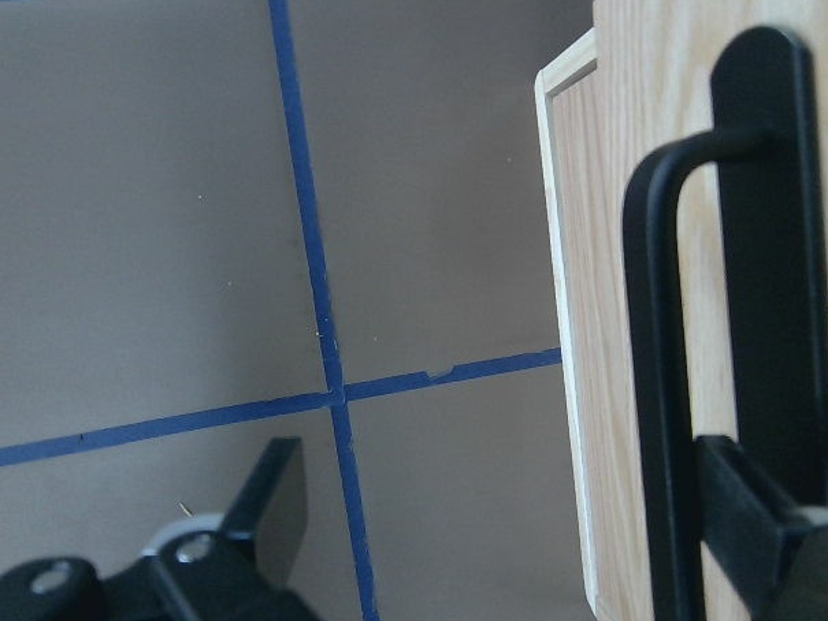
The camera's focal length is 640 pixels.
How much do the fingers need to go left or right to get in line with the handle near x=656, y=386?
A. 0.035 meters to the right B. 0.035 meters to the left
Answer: A. 0.035 meters to the right
